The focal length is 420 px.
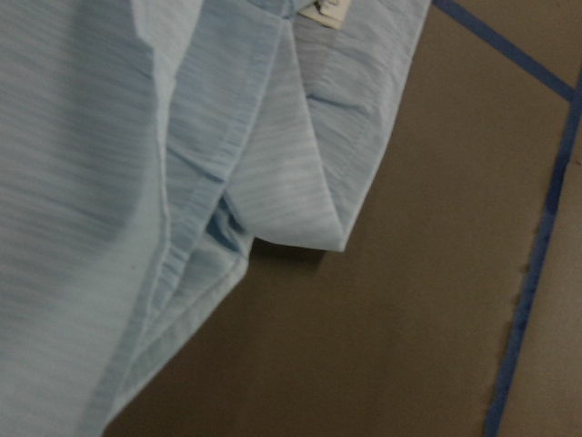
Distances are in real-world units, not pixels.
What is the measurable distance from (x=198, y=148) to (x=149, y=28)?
0.169 ft

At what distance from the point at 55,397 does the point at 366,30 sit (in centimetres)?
19.9

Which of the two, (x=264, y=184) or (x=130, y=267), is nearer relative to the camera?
(x=130, y=267)

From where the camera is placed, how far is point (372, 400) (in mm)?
183

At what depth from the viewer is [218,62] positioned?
0.576ft

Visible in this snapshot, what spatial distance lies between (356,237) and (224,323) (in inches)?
2.74

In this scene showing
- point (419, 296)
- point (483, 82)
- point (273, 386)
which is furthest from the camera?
point (483, 82)

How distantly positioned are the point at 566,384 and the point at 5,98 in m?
0.290

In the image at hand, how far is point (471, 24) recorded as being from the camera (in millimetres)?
231

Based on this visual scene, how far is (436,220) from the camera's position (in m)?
0.206

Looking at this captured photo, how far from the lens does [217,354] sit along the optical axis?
0.534 ft

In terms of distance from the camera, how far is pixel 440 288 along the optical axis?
0.202 meters

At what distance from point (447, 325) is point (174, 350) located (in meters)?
0.126

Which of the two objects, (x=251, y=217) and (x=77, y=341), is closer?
(x=77, y=341)

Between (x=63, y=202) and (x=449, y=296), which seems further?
(x=449, y=296)

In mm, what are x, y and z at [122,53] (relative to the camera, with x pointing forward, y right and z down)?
(163, -66, -64)

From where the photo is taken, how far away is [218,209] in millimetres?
168

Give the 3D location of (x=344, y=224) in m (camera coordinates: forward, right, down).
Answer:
(0.184, 0.023, 0.003)

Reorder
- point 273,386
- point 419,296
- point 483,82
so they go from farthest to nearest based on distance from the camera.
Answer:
point 483,82, point 419,296, point 273,386

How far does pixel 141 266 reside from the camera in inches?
6.13

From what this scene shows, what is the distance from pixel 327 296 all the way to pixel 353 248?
2.5 centimetres

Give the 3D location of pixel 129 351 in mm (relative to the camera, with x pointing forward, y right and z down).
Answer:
(151, -58, 48)

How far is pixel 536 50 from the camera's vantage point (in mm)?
246
